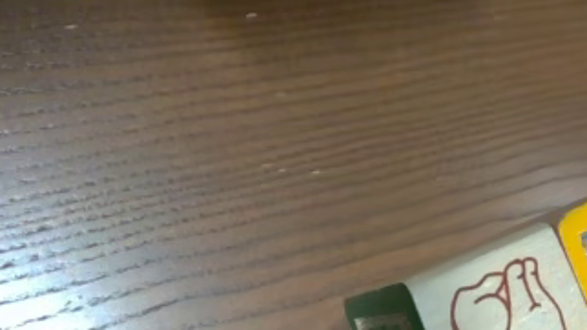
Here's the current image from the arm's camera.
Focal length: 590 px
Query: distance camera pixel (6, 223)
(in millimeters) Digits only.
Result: 166
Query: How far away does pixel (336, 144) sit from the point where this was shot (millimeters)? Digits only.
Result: 208
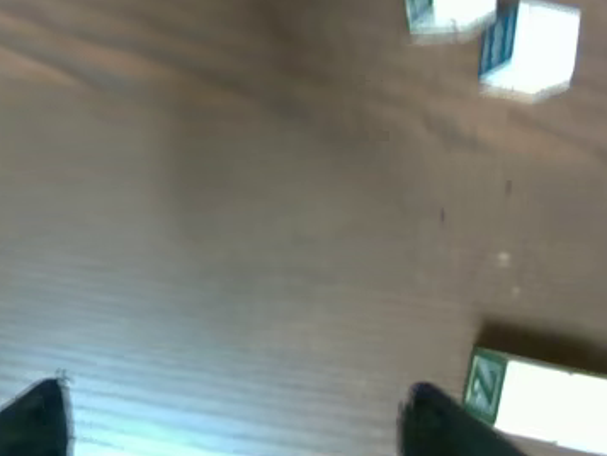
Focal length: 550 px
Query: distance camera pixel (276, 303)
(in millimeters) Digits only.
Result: 253
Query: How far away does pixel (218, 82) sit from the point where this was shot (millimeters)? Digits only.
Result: 250
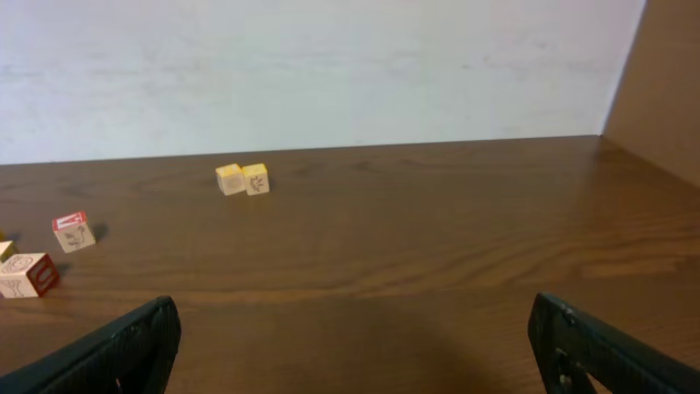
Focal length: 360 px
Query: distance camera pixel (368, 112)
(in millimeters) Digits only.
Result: 568
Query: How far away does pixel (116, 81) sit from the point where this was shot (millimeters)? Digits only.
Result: 515
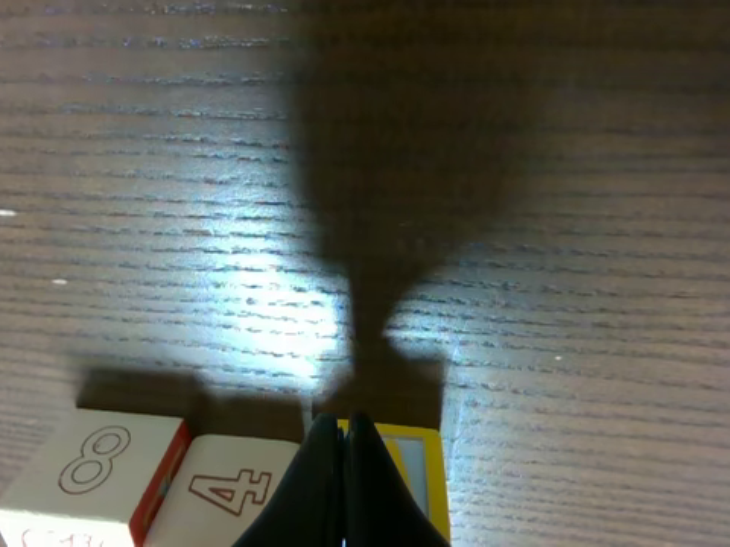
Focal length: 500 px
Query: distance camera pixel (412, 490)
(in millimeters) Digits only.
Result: 102
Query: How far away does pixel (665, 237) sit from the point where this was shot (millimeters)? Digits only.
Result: 89
